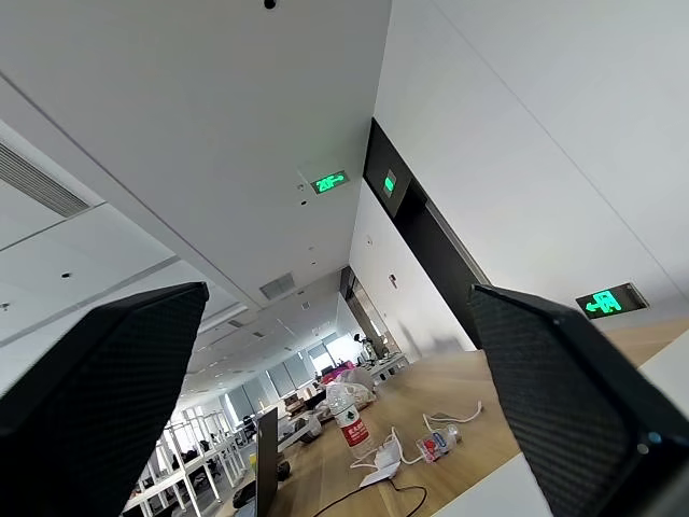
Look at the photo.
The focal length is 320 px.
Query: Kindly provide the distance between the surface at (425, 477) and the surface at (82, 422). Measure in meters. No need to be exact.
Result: about 0.63m
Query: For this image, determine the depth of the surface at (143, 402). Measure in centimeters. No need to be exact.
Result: about 7cm
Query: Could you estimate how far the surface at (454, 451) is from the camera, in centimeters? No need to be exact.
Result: about 59cm
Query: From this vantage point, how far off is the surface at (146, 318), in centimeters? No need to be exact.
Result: about 7cm
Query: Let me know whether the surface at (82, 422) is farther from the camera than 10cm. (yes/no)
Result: no
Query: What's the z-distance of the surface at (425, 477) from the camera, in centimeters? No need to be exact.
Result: about 56cm
